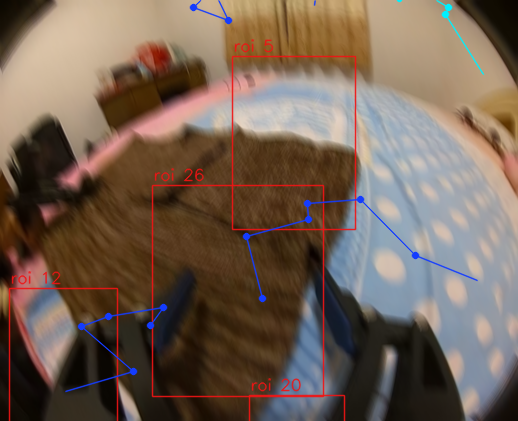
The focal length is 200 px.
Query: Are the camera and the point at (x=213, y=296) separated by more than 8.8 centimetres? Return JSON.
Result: {"estimate": true}
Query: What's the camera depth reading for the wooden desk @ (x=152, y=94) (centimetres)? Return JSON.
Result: {"estimate_cm": 132.6}
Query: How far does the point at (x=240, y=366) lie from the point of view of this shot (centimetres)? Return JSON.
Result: {"estimate_cm": 9.2}
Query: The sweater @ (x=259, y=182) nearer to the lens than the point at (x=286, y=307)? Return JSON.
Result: {"estimate": false}
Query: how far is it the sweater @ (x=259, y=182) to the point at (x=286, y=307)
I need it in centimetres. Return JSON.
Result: {"estimate_cm": 12.8}
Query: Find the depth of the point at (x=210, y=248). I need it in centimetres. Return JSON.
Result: {"estimate_cm": 15.3}
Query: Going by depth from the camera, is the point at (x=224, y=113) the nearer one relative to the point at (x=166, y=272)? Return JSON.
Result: {"estimate": false}
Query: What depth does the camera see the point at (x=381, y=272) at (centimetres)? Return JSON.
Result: {"estimate_cm": 12.6}
